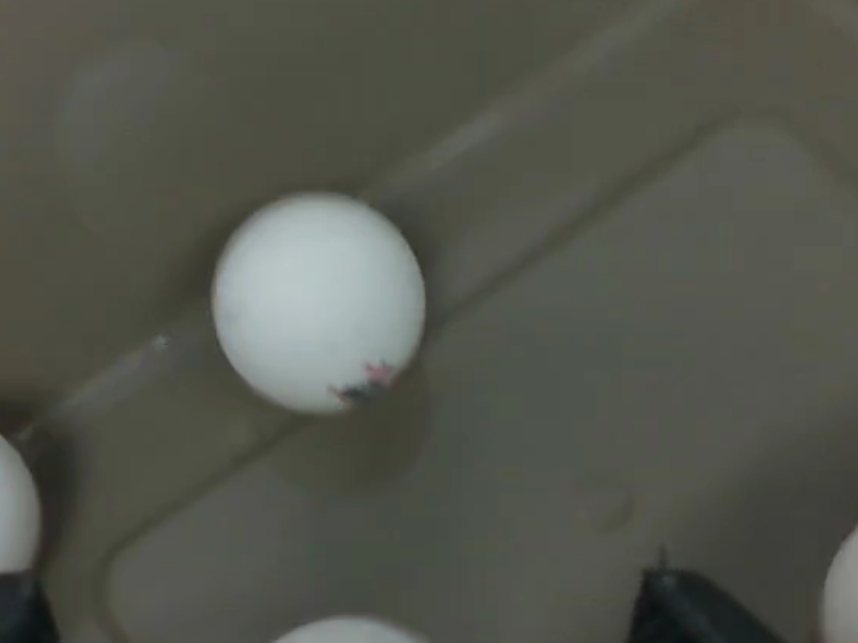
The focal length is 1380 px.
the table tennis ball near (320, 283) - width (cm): 4.0
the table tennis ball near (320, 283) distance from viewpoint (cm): 25.8
